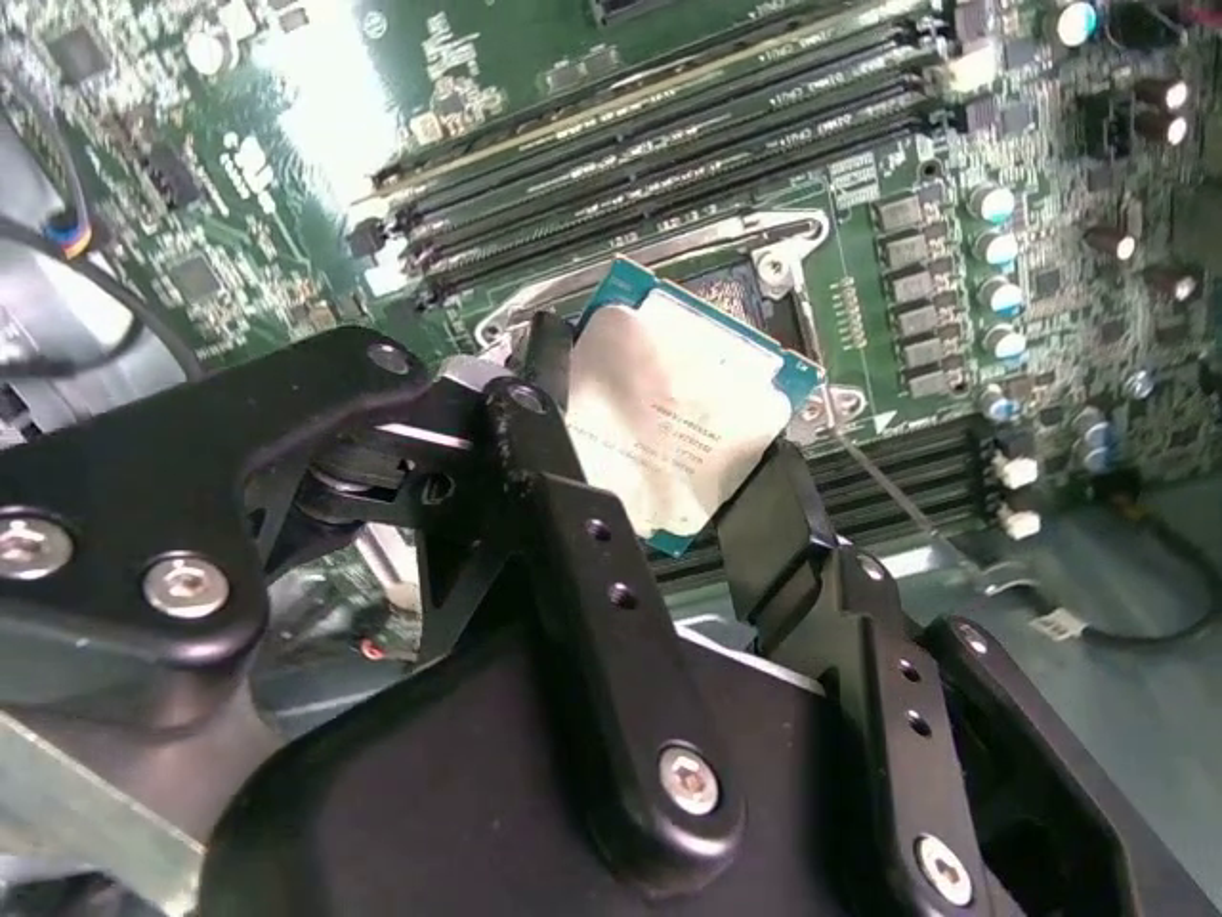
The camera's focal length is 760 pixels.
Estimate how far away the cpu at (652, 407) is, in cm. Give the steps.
True span: about 4.1 cm
Edge pixels: (572, 362), (754, 466)
Span in the image = sqrt((754 - 572)^2 + (466 - 362)^2) = 210 px
Depth = focal length * true span / span in the image = 760 * 4.1 / 210 = 14.8 cm
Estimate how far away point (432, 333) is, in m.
0.223
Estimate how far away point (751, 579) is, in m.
0.137
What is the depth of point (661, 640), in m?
0.075
